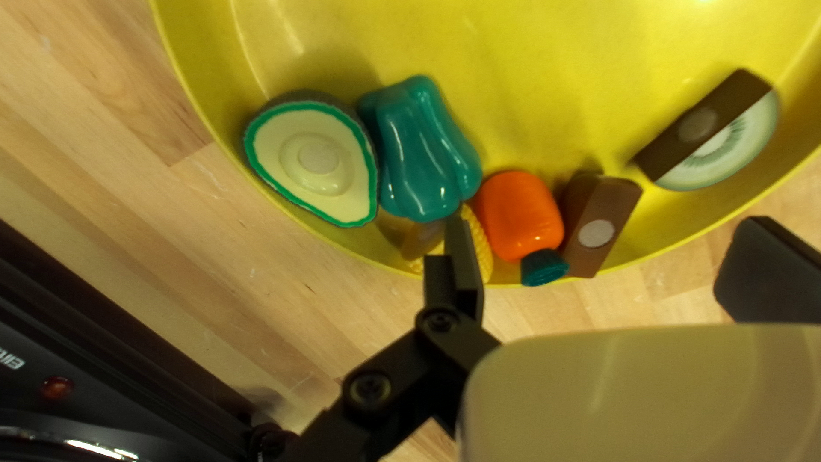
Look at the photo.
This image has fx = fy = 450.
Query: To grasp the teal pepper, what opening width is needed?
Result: The teal pepper has a width of 0.038 metres.
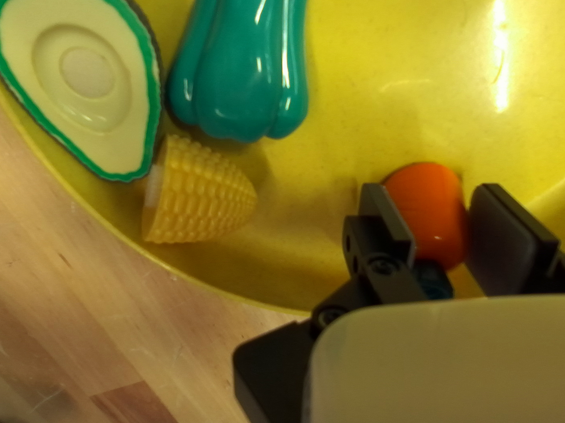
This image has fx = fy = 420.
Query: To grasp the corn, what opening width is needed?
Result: The corn has a width of 0.040 metres.
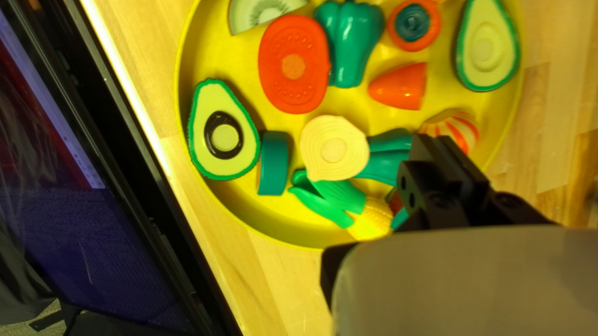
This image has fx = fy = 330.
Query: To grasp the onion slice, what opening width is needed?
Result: The onion slice has a width of 0.048 metres.
